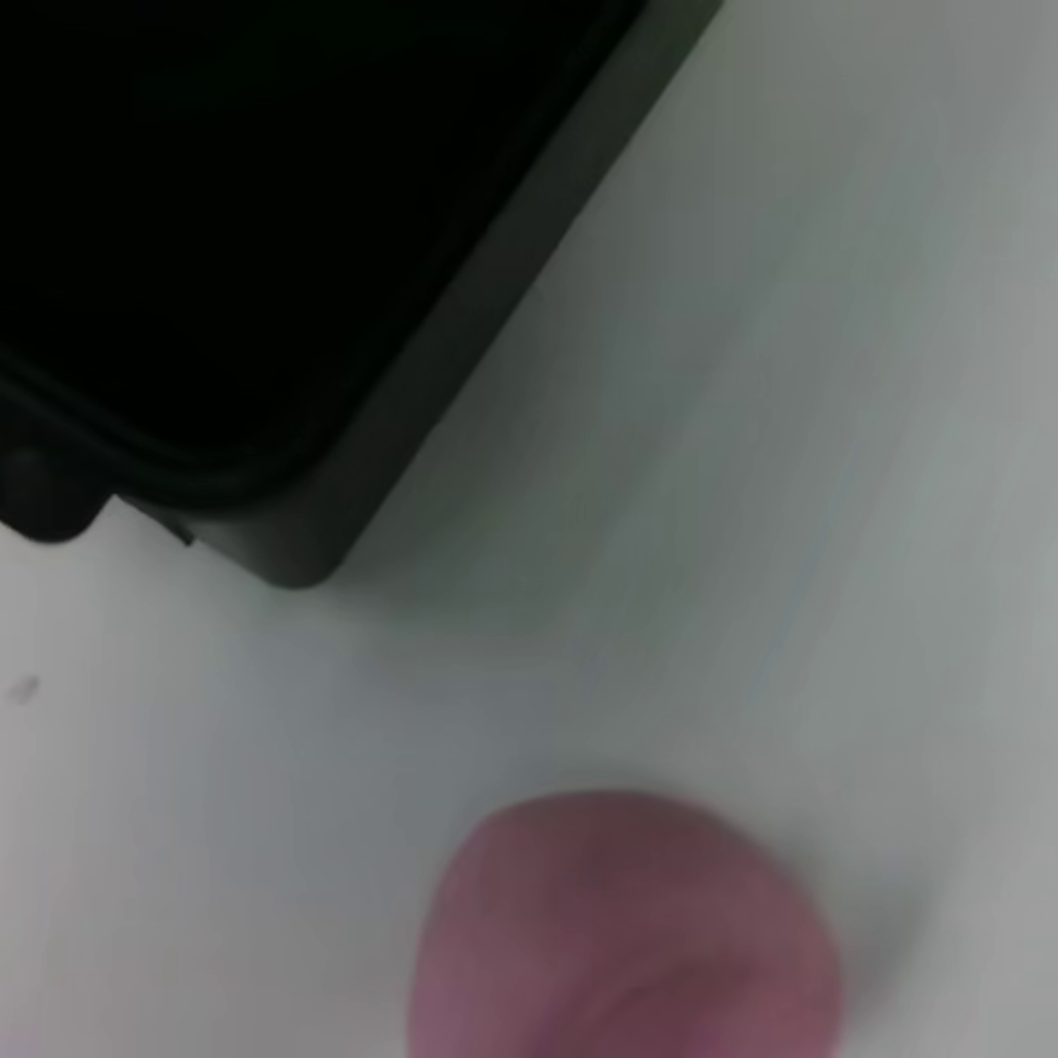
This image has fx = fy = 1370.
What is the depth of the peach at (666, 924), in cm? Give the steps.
Actual size ≈ 6.7 cm
Edges: (426, 924), (825, 924)
Apparent size = 825 - 426 = 399 px
Depth = focal length * actual size / apparent size = 1370 * 6.7 / 399 = 23.0 cm
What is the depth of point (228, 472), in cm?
15.4
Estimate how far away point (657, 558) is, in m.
0.247
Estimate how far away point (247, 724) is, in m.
0.248
